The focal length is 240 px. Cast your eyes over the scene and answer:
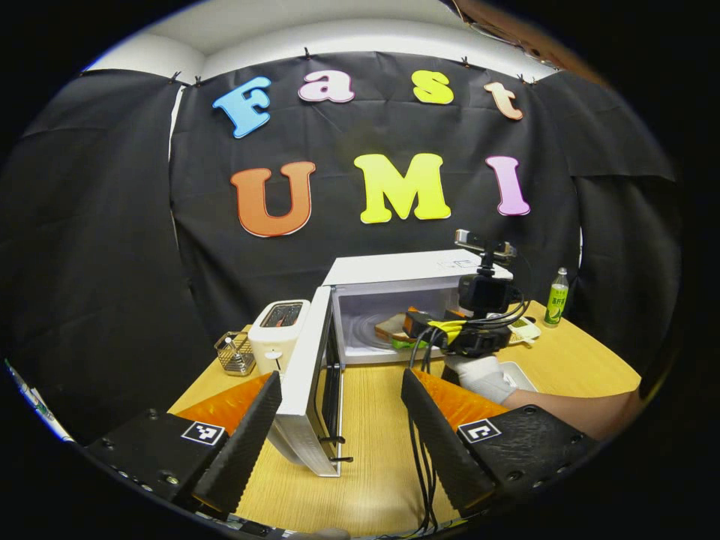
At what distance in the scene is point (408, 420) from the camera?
0.359 m

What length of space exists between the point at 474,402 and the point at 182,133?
120.1 cm

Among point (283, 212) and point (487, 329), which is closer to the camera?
point (487, 329)

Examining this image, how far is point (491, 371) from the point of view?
0.272 meters

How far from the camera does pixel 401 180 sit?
0.842 metres

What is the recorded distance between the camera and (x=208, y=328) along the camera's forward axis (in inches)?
32.44

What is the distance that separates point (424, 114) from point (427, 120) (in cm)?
3.6

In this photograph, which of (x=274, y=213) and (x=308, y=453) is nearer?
(x=308, y=453)

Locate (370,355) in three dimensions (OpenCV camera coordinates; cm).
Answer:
(2.6, 23.2, 54.2)

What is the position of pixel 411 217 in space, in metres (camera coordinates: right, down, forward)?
(0.195, -0.223, 0.870)

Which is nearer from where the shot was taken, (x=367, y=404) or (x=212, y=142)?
(x=367, y=404)

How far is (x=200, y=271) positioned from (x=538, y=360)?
45.80 inches

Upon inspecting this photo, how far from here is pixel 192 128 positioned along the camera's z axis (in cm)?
64.0

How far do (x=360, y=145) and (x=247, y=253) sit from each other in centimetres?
62.6

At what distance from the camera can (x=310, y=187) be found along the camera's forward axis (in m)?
0.807

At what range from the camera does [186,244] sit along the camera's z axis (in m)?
0.737

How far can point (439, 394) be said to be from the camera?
109 mm

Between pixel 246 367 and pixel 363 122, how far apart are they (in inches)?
40.09

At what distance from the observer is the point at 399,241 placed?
883mm

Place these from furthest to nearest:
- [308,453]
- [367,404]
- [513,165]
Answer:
[513,165] → [367,404] → [308,453]

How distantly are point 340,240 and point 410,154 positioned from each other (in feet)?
1.552

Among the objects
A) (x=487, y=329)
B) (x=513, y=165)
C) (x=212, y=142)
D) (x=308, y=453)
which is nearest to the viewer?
(x=308, y=453)

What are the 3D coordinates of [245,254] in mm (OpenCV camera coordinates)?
(-415, -65, 800)
